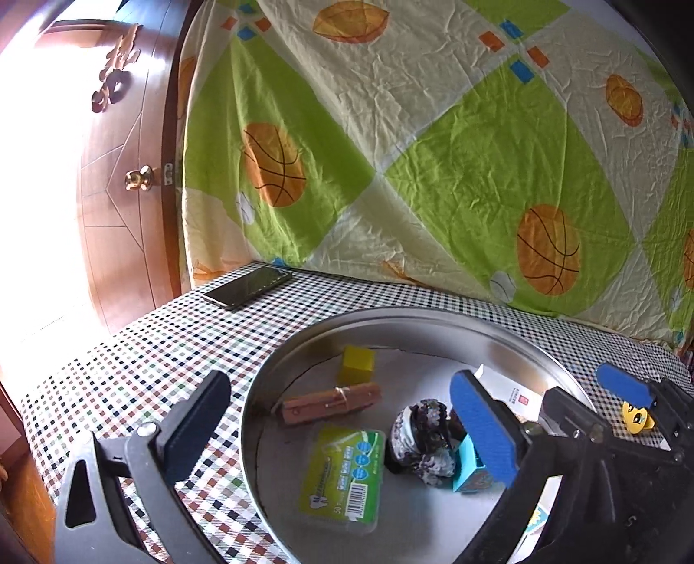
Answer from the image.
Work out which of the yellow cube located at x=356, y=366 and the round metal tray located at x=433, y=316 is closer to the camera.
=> yellow cube
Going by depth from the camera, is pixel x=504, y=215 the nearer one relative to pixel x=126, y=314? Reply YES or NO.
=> YES
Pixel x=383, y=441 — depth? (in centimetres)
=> 15.9
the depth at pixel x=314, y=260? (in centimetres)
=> 48.2
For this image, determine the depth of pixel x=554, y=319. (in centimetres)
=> 39.8
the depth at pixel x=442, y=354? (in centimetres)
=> 27.9
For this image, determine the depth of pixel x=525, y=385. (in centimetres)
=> 21.4
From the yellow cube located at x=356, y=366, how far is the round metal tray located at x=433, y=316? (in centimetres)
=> 10.2
